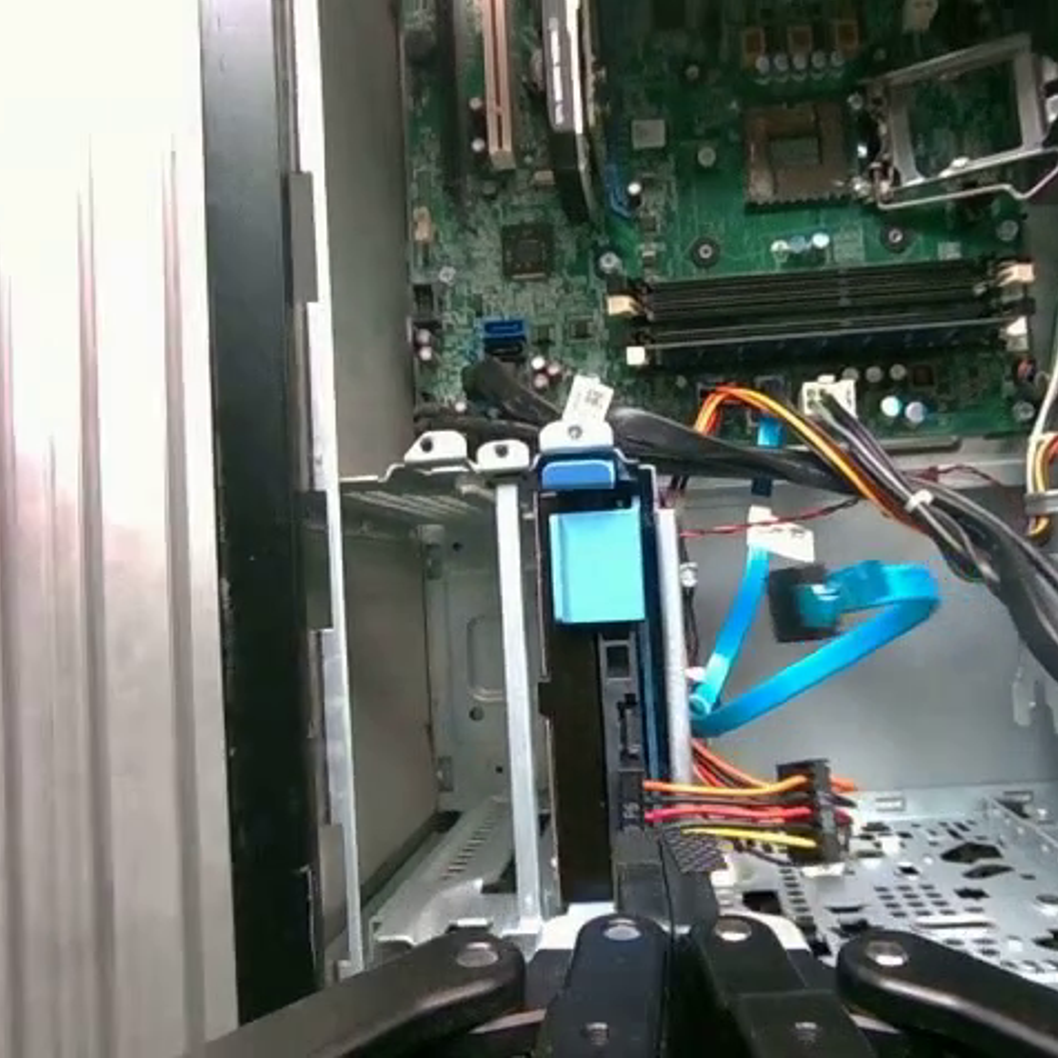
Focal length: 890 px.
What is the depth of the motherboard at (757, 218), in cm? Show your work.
Physical size ≈ 24.4 cm
Opposite edges: (410, 218), (1023, 218)
Size in the image = 1023 - 410 = 613 px
Distance from the camera = focal length * physical size / size in the image = 890 * 24.4 / 613 = 35.4 cm
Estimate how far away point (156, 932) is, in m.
0.38
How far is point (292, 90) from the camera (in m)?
0.21
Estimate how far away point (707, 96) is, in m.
0.35
